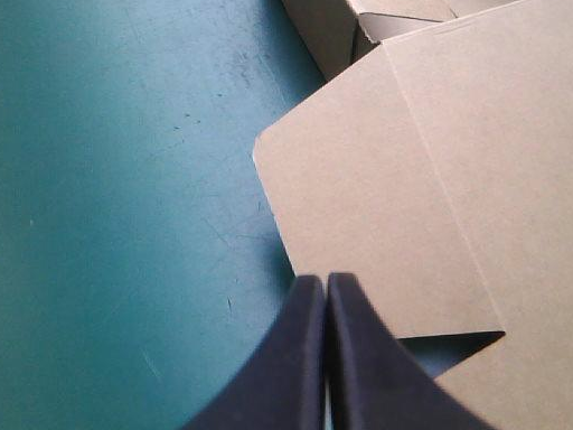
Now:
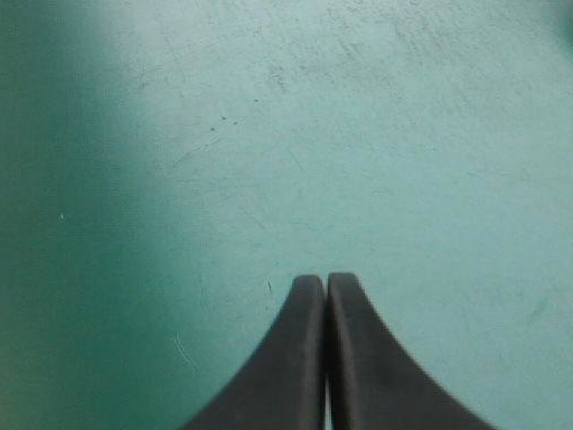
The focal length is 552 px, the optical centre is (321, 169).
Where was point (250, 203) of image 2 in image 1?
[212, 214]
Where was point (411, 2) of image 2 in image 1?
out of view
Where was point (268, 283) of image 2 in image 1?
[228, 300]
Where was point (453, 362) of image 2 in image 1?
hidden
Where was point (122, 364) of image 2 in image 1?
[98, 377]
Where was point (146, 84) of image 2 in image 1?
[107, 69]
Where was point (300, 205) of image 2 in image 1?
[259, 218]
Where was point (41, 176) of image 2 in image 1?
[8, 176]
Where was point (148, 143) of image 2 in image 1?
[112, 142]
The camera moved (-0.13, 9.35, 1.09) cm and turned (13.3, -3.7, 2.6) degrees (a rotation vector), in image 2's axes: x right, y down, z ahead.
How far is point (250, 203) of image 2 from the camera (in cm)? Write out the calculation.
Match in image 1: (212, 214)
Lens distortion: small
Corrected for the turn = (212, 214) rotated by (-13.3, 3.7, -2.6) degrees = (250, 351)
Shift in y = 351 - 203 = 148 px
Pixels from centre = 351 - 169 = 182 px
Depth = (focal length · move down - pixels from centre · move ahead) / shift = (552 · 9.35 - 182 · 1.09) / 148 = (5161.2 - 198.38) / 148 = 4962.82 / 148 = 33.5 cm
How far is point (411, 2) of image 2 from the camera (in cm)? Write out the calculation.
Match in image 1: out of view, so can't triangulate
Estimated depth ≈ 49.0 cm
